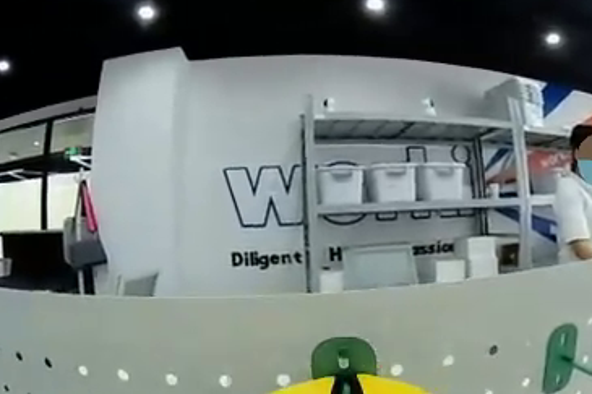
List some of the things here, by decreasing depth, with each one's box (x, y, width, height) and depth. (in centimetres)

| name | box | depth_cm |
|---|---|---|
| white storage bin | [530, 169, 31, 26] | 263.5 |
| white storage bin | [483, 78, 60, 48] | 235.1 |
| white storage bin | [454, 235, 44, 24] | 229.2 |
| white storage bin | [465, 255, 35, 24] | 219.6 |
| white storage bin | [418, 258, 49, 26] | 218.1 |
| white storage bin | [417, 162, 50, 39] | 209.7 |
| white storage bin | [367, 162, 50, 41] | 207.1 |
| white storage bin | [318, 269, 26, 24] | 206.0 |
| white storage bin | [316, 164, 47, 42] | 204.1 |

